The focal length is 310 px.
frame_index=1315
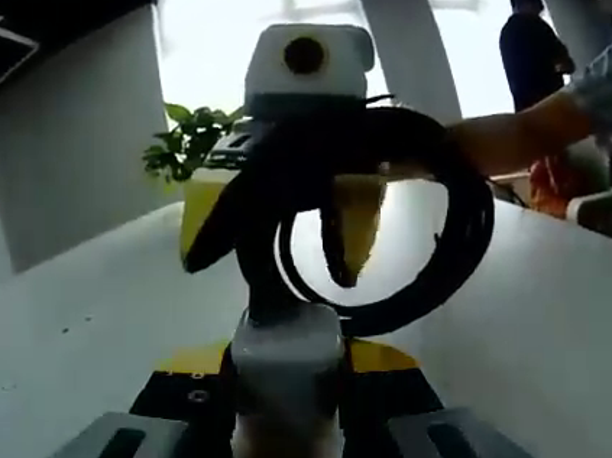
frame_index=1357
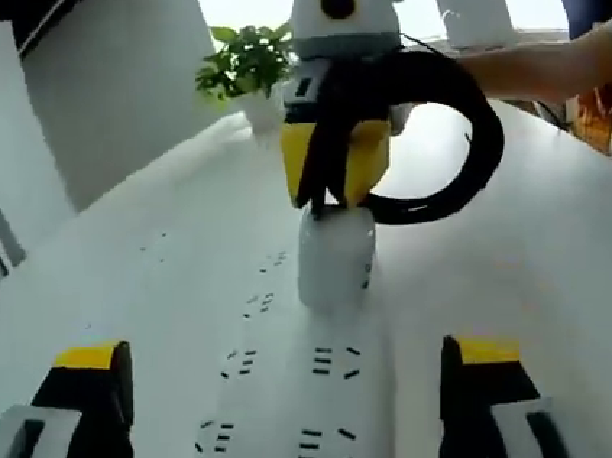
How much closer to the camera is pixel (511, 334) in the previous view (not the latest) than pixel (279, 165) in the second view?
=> 358 mm
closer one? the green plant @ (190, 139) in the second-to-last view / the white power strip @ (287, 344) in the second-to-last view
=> the white power strip
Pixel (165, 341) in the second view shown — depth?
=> 209 mm
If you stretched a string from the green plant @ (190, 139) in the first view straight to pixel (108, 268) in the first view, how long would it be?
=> 447 mm
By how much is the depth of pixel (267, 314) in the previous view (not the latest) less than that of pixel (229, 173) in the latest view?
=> 458 mm
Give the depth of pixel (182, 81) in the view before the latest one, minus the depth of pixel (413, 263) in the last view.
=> 1874 mm
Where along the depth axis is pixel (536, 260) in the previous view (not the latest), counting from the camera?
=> 228 mm
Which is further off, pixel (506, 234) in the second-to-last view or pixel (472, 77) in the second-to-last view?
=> pixel (472, 77) in the second-to-last view
